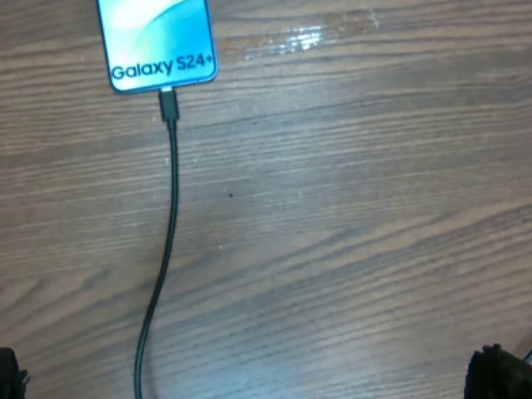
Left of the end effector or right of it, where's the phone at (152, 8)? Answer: Left, judging by the image.
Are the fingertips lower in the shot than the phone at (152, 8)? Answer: Yes.
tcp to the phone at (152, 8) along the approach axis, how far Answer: Roughly 26.0 centimeters ahead of the tips.
